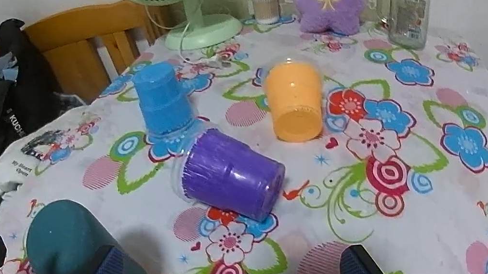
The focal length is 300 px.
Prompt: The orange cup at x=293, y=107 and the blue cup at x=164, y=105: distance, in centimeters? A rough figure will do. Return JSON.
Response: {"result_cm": 16}

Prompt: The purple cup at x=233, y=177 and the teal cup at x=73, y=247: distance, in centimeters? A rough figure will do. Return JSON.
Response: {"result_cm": 13}

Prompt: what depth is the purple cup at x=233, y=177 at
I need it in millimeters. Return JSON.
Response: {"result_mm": 236}

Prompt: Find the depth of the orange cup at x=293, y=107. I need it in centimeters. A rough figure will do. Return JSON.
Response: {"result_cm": 29}

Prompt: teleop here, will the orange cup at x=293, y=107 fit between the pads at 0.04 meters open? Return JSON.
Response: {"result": false}

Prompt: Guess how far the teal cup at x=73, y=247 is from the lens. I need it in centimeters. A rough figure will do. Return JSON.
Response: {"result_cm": 15}

